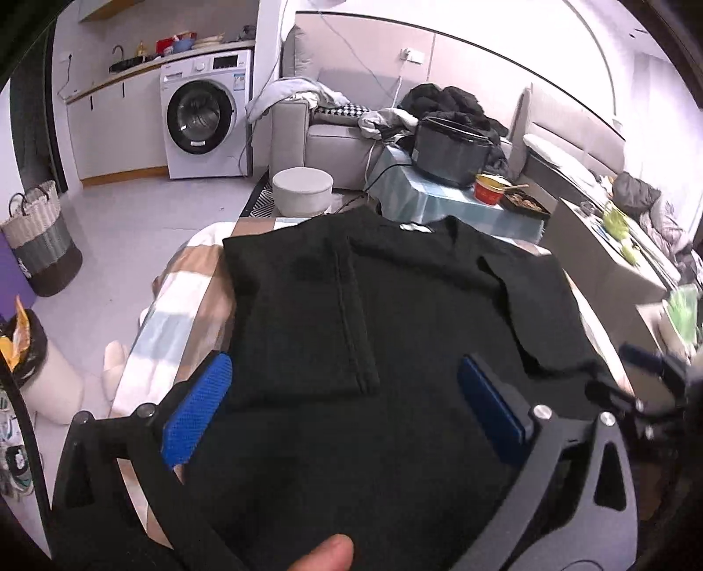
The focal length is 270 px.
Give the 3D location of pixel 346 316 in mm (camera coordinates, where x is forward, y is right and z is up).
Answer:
(329, 3, -48)

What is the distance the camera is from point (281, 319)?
313 millimetres

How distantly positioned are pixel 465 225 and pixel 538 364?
318mm

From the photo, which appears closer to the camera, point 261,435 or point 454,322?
point 261,435

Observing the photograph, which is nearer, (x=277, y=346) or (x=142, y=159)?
(x=277, y=346)

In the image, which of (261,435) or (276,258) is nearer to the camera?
(261,435)

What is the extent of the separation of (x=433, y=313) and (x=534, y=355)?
0.171 metres

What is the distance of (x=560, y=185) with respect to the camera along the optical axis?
169.1cm

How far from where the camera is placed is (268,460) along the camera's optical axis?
7.42 inches

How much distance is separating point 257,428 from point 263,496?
0.214 feet

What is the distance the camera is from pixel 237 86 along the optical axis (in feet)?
4.616

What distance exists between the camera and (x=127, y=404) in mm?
202

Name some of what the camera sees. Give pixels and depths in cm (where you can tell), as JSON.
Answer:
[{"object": "laundry basket", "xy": [42, 237]}, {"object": "checked bench", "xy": [193, 281], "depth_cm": 35.0}]

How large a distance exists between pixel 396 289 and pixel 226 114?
1803 mm

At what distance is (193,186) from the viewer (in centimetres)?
175.7

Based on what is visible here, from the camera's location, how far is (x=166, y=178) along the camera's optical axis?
72.56 inches

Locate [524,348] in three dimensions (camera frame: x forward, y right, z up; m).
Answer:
(0.312, 0.255, -0.101)

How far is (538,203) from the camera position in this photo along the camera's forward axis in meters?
1.047
